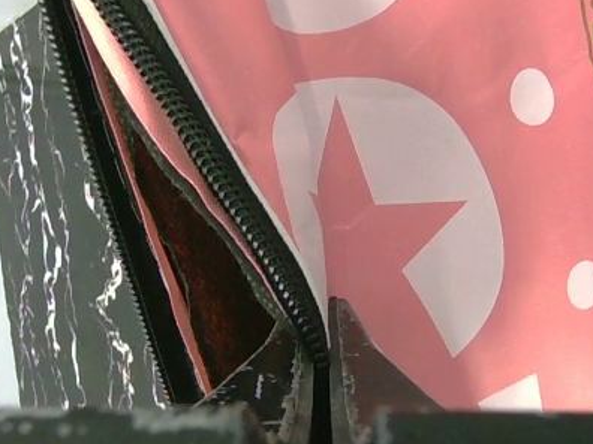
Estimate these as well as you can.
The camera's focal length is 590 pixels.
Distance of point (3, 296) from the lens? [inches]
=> 27.2 in.
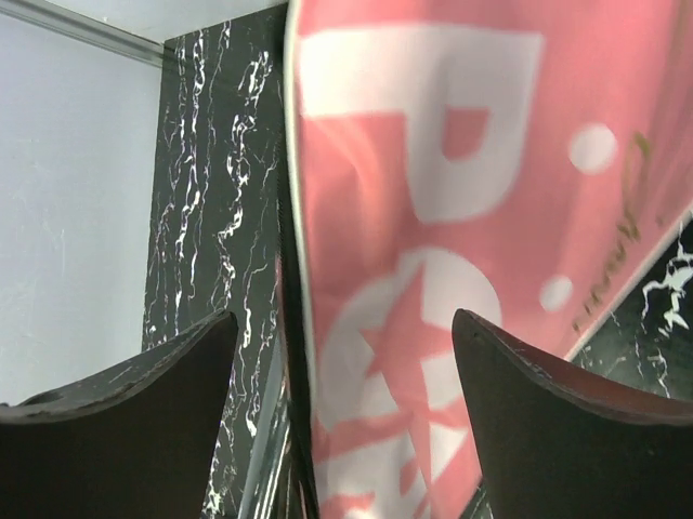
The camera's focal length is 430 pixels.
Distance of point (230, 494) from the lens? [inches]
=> 22.9 in.
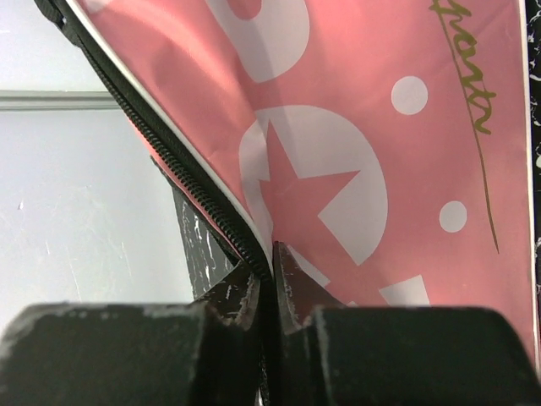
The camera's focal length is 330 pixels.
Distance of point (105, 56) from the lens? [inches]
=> 4.1 in.
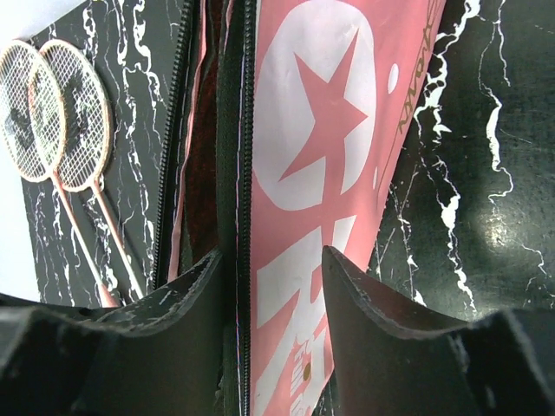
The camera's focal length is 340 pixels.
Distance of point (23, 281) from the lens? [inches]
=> 25.4 in.
